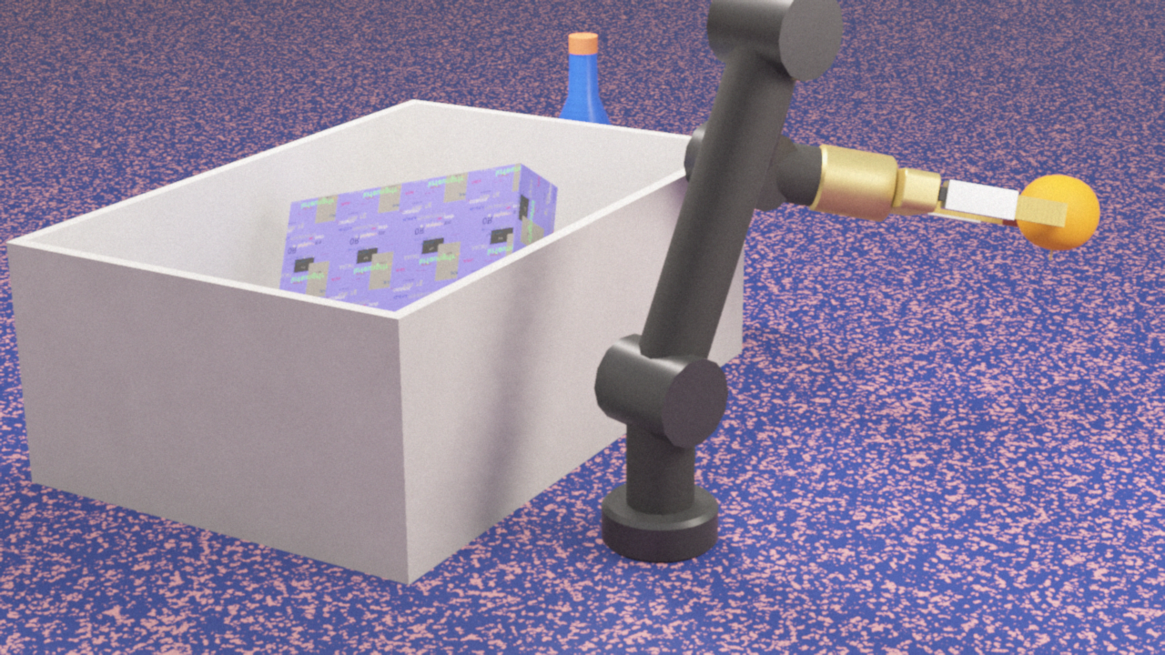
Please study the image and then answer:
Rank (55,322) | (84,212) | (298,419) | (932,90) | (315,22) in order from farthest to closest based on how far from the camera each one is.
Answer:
(315,22), (932,90), (84,212), (55,322), (298,419)

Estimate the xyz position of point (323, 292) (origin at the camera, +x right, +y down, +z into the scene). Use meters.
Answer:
(-0.243, -0.033, 1.851)

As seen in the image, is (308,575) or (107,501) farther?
(107,501)

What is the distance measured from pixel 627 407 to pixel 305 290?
44.4 cm

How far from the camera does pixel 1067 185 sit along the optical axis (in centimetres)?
183.4

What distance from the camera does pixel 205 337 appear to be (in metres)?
1.57

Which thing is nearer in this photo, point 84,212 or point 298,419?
point 298,419

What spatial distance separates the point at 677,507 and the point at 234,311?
1.258ft

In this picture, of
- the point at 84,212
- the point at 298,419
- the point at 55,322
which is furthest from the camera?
the point at 84,212

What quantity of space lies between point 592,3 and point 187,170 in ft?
4.54

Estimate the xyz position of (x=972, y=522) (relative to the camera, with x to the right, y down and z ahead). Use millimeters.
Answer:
(324, 162, 1640)

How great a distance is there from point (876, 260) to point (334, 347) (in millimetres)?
977

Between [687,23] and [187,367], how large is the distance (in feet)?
7.41

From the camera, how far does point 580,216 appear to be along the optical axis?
206.5 cm

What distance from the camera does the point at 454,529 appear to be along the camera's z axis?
158.5cm

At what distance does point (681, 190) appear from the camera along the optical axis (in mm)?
1844

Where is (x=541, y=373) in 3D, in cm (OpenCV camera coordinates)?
(-3.5, 3.9, 166.7)

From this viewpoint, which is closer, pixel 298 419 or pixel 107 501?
pixel 298 419

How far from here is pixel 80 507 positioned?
1678 mm

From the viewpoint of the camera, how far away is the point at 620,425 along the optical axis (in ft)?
5.95

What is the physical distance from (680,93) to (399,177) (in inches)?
43.57

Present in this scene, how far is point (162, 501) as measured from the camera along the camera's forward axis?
1651mm

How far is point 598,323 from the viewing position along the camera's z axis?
174.3 centimetres
